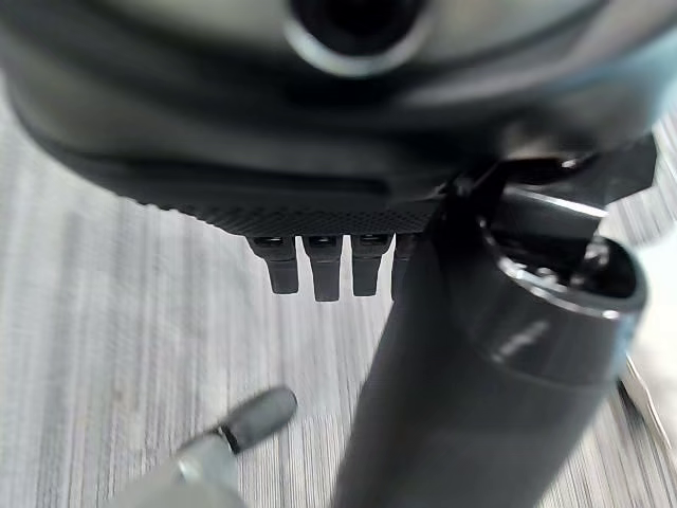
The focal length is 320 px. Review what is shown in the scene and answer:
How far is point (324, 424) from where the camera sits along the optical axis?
56.1cm

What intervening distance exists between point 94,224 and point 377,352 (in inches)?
25.78

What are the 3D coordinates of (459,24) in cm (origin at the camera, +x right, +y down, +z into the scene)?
(1.4, -3.1, 4.2)

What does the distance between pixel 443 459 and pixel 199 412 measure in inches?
22.14

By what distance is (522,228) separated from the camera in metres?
0.06

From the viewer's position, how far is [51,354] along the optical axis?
493mm

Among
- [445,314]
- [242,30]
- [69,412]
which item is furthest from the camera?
[69,412]

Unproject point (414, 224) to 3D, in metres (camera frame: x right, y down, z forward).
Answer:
(0.017, -0.012, 0.090)

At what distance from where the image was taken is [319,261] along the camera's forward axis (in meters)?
0.14

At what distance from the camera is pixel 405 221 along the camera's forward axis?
0.289ft

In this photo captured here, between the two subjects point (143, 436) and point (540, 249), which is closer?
point (540, 249)

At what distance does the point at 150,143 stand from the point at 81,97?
10 millimetres

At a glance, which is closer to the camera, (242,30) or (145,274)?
(242,30)

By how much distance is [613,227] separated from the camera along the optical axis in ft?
2.21

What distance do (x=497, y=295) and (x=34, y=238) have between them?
72.6 centimetres

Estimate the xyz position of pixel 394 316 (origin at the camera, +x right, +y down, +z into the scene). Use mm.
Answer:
(10, 13, 80)

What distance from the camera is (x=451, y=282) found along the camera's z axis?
63 millimetres

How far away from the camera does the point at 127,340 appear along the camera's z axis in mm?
522

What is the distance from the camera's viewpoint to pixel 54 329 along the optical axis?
50.2cm

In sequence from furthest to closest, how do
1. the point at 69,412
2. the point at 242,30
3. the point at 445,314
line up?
the point at 69,412
the point at 445,314
the point at 242,30

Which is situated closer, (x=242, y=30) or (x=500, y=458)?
(x=242, y=30)
